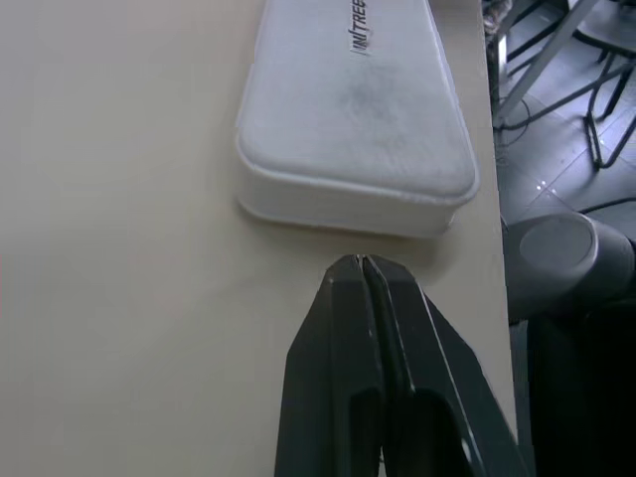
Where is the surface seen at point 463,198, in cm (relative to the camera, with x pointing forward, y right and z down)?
(12.9, 4.8, -1.4)

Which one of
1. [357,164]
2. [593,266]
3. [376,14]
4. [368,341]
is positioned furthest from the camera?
[593,266]

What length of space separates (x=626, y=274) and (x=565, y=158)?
91.6 centimetres

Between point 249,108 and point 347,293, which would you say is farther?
point 249,108

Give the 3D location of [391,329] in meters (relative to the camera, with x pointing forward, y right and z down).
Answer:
(0.064, 0.012, 0.015)

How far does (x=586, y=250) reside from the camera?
0.32 m

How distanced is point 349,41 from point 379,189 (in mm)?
71

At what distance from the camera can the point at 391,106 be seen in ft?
0.46

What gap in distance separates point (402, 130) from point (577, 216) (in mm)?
297

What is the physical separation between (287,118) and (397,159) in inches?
1.49

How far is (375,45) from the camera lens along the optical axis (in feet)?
0.51

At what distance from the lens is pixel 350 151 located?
125mm

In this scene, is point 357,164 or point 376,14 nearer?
point 357,164

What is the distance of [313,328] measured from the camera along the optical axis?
0.07 m

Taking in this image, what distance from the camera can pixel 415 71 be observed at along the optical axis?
153 millimetres

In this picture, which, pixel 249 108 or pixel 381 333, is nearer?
pixel 381 333

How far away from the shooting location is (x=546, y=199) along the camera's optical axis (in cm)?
100.2

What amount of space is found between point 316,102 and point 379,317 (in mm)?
90

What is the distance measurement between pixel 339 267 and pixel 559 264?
12.40 inches

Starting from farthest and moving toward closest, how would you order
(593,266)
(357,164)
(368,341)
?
(593,266) > (357,164) > (368,341)

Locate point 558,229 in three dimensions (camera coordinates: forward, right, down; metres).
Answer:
(0.345, 0.214, -0.010)

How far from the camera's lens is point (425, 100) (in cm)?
14.4

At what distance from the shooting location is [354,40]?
0.510 ft
